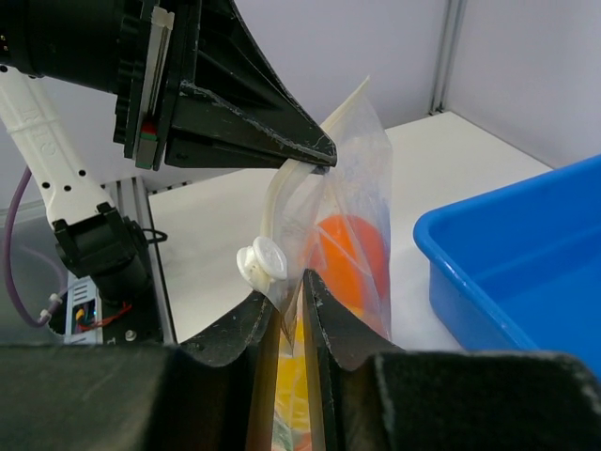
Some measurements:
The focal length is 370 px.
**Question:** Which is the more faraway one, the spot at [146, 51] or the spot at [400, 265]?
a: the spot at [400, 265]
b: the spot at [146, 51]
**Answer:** a: the spot at [400, 265]

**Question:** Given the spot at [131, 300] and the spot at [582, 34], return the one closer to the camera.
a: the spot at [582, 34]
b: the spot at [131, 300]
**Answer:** b: the spot at [131, 300]

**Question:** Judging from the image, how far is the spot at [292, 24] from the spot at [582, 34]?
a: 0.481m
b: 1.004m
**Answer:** a: 0.481m

